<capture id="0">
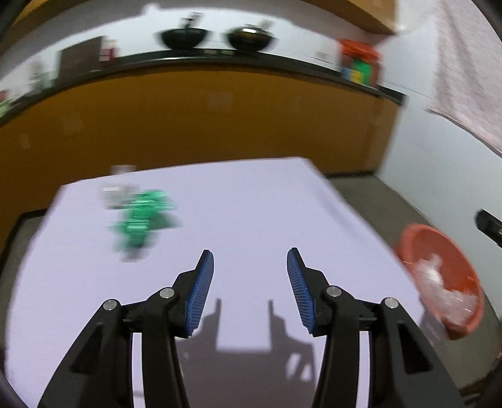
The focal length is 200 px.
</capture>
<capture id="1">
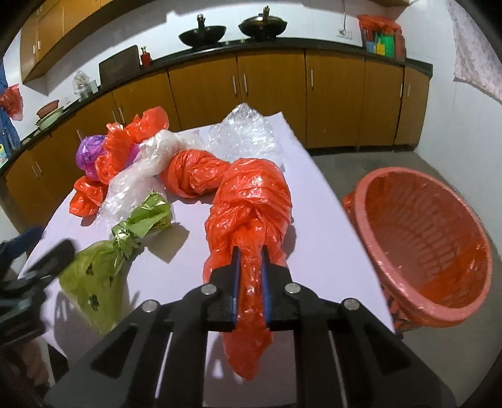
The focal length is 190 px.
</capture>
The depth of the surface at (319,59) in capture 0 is 52.5 inches.
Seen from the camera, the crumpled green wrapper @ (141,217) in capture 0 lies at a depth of 9.0 inches.
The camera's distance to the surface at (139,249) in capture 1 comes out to 7.9 inches.
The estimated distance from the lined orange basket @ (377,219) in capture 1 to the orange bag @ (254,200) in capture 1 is 11.9 inches.
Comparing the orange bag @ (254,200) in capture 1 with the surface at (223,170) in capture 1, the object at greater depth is the surface at (223,170) in capture 1.
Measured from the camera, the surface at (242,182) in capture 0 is 14.7 inches away.
